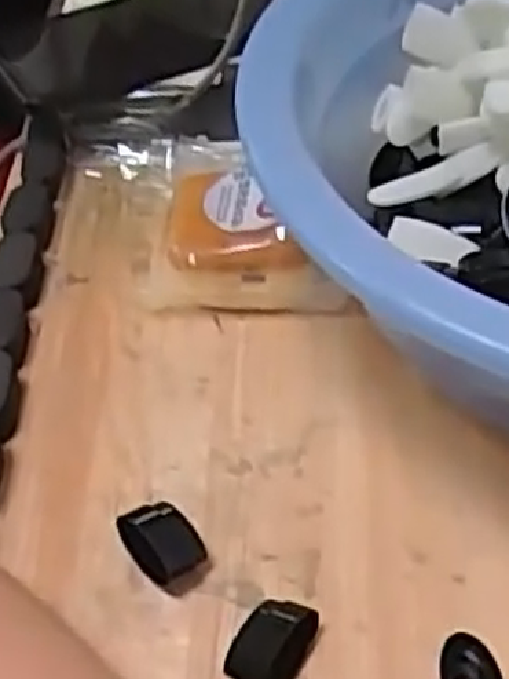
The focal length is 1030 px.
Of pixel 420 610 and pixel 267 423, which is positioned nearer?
pixel 420 610

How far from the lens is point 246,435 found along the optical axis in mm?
429

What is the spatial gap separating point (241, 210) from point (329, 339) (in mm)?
71

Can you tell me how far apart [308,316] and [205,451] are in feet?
0.28

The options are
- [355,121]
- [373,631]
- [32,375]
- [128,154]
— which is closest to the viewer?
[373,631]

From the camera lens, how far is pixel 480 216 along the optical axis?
48.7cm

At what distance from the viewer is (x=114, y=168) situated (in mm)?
568

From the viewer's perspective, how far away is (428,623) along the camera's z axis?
0.36m

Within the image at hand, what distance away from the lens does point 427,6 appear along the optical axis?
1.685ft

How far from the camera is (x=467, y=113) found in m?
0.50

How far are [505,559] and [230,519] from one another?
10.4 centimetres

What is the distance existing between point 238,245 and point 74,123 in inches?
6.00

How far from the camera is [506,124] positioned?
0.47 m

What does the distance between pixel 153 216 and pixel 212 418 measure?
14.4 cm

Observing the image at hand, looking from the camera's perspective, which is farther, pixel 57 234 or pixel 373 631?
pixel 57 234

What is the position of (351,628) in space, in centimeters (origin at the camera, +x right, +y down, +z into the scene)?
(3.4, 10.2, 36.5)

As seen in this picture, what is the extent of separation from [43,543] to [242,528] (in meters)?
0.08

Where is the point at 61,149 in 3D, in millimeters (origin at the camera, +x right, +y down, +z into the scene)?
(-100, -99, 551)

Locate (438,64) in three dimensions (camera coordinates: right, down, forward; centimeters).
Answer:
(9.1, -13.7, 50.6)

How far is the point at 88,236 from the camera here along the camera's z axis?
524 mm

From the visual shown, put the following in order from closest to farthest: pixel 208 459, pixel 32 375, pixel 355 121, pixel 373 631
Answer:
pixel 373 631, pixel 208 459, pixel 32 375, pixel 355 121

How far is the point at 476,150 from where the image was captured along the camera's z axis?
495 millimetres

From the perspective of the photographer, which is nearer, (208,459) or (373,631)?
(373,631)
